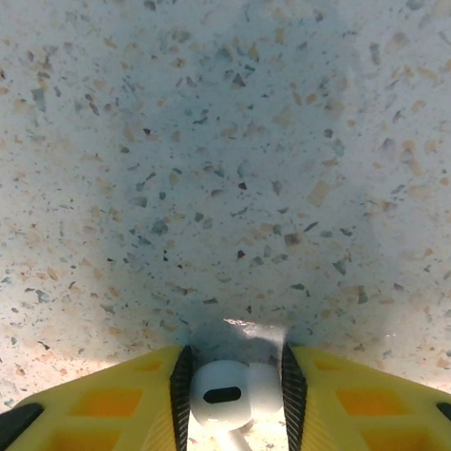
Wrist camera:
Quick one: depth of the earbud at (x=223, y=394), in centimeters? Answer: 8.2 centimeters.
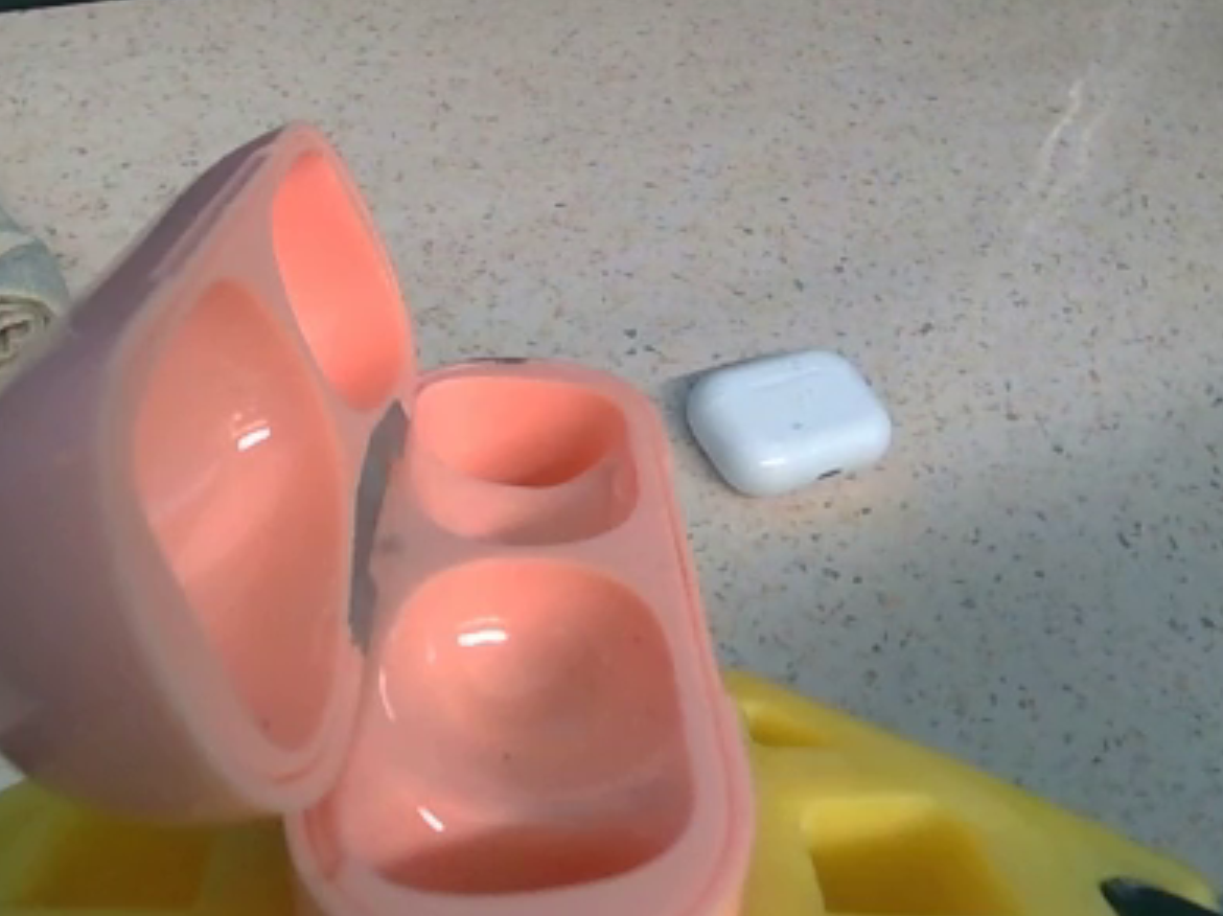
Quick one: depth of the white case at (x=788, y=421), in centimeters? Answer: 36.8 centimeters.
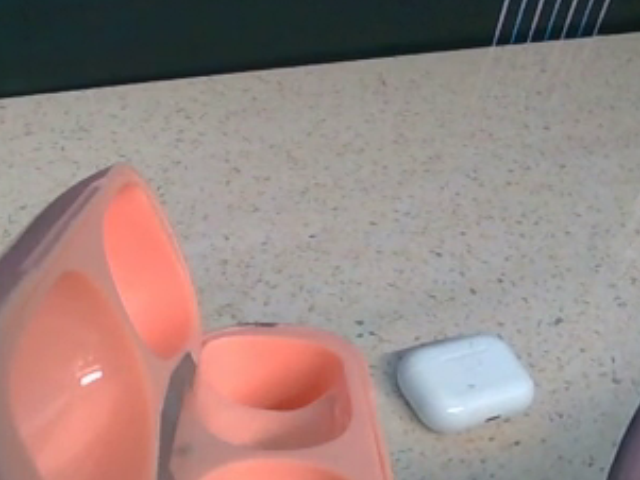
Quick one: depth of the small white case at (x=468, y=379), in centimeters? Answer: 37.4 centimeters.
